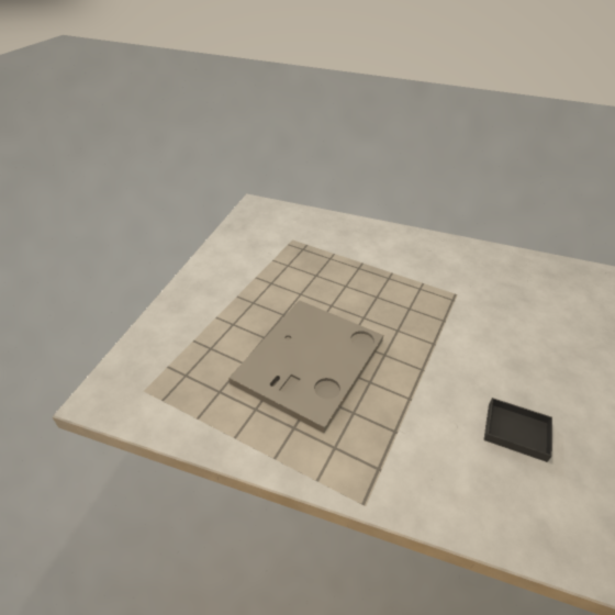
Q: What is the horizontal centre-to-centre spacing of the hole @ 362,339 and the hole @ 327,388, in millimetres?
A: 110
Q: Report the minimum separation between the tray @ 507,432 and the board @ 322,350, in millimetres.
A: 175
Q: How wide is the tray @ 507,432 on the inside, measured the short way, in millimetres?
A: 58
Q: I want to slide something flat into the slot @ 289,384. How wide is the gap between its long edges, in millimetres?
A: 16
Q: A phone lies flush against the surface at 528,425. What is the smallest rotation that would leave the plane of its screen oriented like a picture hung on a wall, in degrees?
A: 90
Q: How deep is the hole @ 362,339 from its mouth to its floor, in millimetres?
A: 6
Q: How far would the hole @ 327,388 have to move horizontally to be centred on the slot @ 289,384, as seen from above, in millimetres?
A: 52
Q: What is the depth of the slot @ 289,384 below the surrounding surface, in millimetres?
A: 5
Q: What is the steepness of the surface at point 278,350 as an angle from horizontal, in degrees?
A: 0
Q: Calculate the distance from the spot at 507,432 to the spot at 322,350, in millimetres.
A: 274
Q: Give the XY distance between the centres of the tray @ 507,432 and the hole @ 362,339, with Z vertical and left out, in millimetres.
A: 244
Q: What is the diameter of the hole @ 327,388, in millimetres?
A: 36
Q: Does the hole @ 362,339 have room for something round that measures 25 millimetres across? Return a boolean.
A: true
